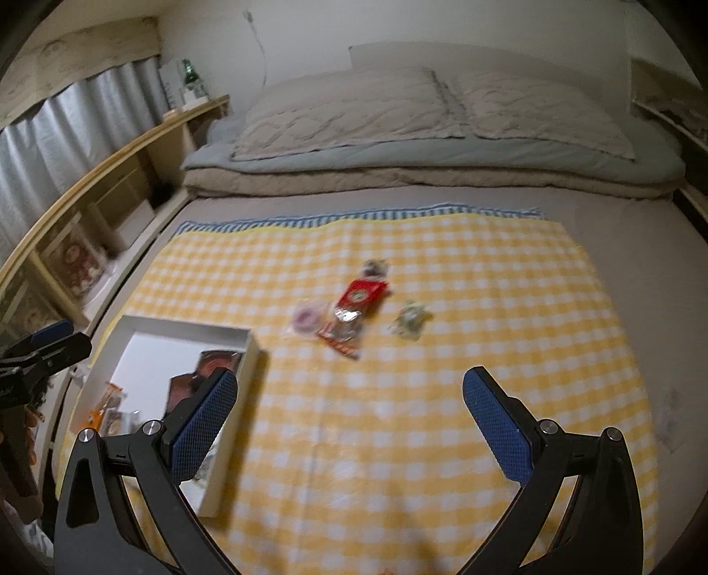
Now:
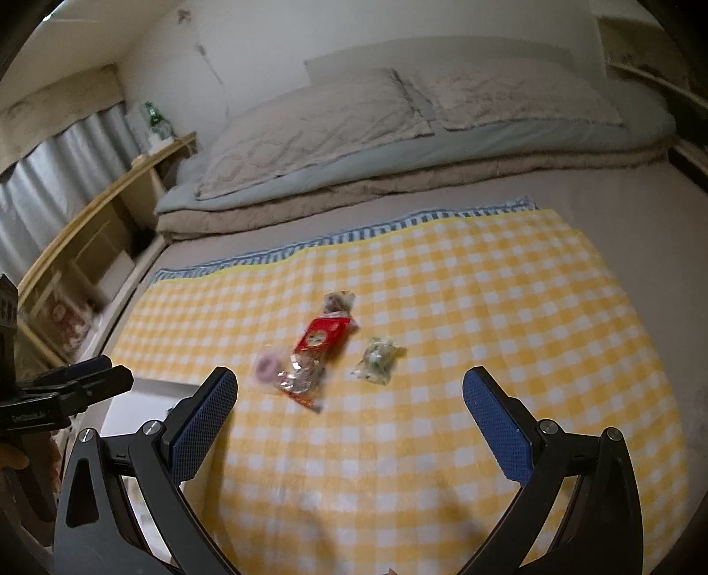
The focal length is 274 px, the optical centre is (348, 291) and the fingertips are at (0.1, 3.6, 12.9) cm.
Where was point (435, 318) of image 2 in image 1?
[458, 292]
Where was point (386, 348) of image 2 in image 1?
[419, 310]
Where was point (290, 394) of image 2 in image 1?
[330, 342]
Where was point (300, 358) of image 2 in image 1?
[343, 311]
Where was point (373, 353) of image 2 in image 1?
[408, 313]
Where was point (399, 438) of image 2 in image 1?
[427, 386]
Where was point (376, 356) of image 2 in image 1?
[412, 315]
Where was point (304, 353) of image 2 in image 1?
[347, 307]
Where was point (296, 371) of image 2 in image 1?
[338, 322]
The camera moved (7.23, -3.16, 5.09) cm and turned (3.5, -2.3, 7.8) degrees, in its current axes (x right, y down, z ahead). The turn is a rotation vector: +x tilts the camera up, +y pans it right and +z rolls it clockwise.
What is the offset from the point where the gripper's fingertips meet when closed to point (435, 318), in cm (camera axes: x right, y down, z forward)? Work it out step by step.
In image 1: (458, 292)
Lens distortion: too large to triangulate
Estimated depth ~ 33.6 cm
Right of the camera ~ 11.2 cm
Down from the camera ~ 3.4 cm
From the fingertips = (right, down, depth) - fingertips = (11.2, 3.4, 33.6) - (0.1, 3.6, 12.9) = (11.1, -0.2, 20.7) cm
Is that point where the fingertips would close? no
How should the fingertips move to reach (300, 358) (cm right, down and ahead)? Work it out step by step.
In image 1: (343, 311)
Lens distortion: small
Corrected for the turn = (343, 311) rotated by (-3.5, 2.3, -7.8) degrees = (358, 328)
Disparity in x = 358 - 300 = 58 px
Pixels from centre = 358 - 348 = 10 px
Depth = (focal length * move right - pixels from centre * move ahead) / disparity = (274 * 7.23 - 10 * 5.09) / 58 = (1981.02 - 50.9) / 58 = 1930.12 / 58 = 33.3 cm
Right of the camera ~ -5.9 cm
Down from the camera ~ 8.3 cm
From the fingertips = (right, down, depth) - fingertips = (-5.9, 8.3, 33.3) - (0.1, 3.6, 12.9) = (-6.0, 4.7, 20.4) cm
Is that point where the fingertips would close? no
